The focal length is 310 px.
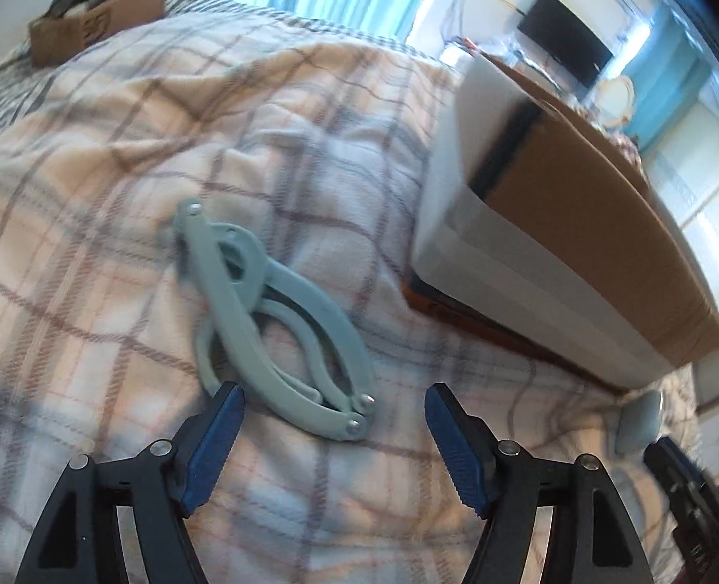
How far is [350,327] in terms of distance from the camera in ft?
0.419

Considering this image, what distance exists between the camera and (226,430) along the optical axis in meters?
0.083

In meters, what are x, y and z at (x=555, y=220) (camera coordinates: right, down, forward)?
(0.067, -0.025, 0.087)

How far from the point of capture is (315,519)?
0.308 feet

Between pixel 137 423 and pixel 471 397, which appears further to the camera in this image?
pixel 471 397

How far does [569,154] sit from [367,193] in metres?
0.111

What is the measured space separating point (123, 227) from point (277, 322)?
0.091m

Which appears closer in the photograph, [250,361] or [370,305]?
[250,361]

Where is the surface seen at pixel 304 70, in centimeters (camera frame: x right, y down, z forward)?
(-4.2, -19.1, 21.0)

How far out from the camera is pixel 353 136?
0.684ft

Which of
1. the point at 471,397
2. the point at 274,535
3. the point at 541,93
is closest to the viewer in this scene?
the point at 274,535

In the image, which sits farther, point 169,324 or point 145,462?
point 169,324

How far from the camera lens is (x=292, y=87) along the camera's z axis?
0.199m

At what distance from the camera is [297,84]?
202 mm

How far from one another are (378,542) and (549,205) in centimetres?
14.1

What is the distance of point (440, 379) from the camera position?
13.6 centimetres

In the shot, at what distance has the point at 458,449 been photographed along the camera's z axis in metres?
0.081

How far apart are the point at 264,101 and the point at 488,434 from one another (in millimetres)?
233

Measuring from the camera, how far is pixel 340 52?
0.740ft

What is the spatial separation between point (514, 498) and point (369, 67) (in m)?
0.340

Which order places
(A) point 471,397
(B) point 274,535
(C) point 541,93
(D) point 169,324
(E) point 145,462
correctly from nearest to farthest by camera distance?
1. (E) point 145,462
2. (B) point 274,535
3. (D) point 169,324
4. (A) point 471,397
5. (C) point 541,93

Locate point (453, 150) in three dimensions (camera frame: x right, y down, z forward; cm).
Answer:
(4.6, -6.8, 13.2)

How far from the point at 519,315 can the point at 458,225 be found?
0.053m
